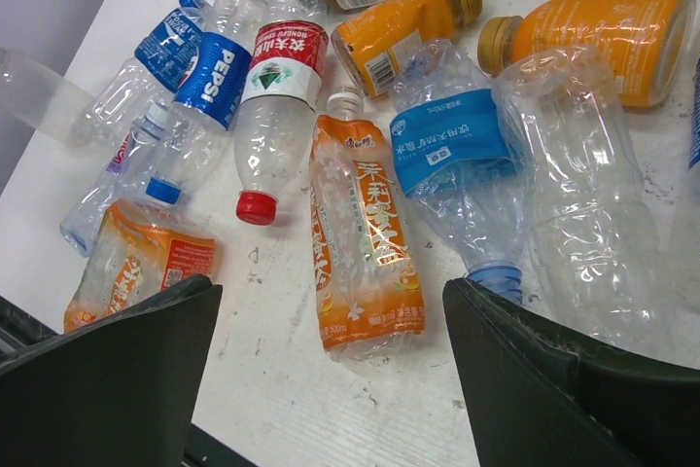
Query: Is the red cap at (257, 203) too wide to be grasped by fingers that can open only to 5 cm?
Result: No.
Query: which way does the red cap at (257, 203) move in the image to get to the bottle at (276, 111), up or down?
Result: Up.
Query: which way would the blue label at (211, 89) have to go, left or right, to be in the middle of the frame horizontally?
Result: Right.
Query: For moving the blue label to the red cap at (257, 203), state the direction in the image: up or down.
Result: Down.
